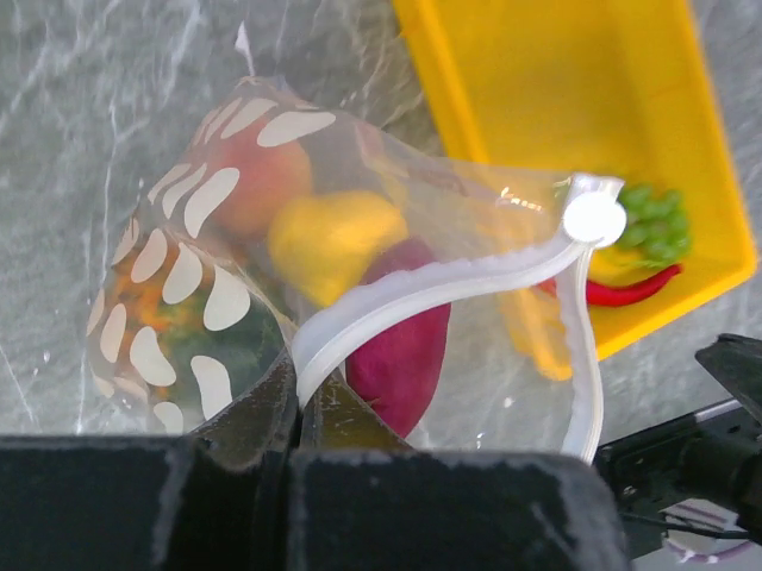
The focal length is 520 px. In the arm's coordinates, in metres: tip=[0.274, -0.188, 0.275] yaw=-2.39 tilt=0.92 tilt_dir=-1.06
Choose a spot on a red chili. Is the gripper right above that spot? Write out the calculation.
Red chili: pixel (609, 296)
Where the gripper would land: (225, 310)
Gap right in the image: about 0.345 m
Gap up in the image: about 0.013 m
Image right, in the arm's axes = (cos(yaw), sin(yaw)) = (cos(-2.39), sin(-2.39)) = (-0.731, -0.683)
Image up, in the arm's axes = (-sin(yaw), cos(yaw)) = (0.683, -0.731)
Move = gap right * image right + gap up * image up = 0.345 * (-0.731, -0.683) + 0.013 * (0.683, -0.731) = (-0.243, -0.245) m
New position = tip + move = (0.274, -0.188) + (-0.243, -0.245) = (0.031, -0.433) m
Length of the move = sqrt((-0.243)^2 + (-0.245)^2) = 0.345 m
Lined up (within 0.02 m)? 0.345 >= 0.02, so no
